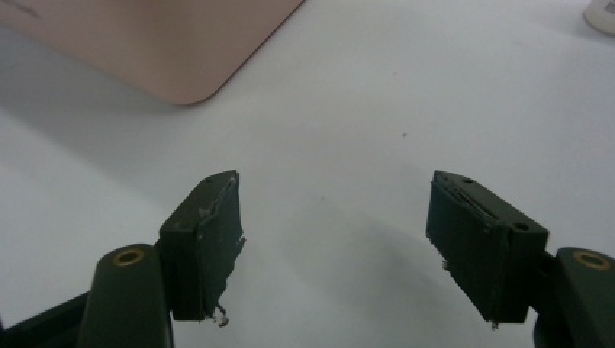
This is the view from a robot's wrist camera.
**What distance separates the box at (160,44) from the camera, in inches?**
4.9 inches or so.

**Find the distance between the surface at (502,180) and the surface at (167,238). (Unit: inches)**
That's roughly 5.3 inches.

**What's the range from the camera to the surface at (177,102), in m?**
I'd say 0.154 meters.

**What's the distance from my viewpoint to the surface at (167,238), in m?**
Roughly 0.065 meters from the viewpoint.

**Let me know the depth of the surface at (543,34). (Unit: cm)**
About 18.1 centimeters.

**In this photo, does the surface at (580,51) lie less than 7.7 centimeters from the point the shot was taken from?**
No

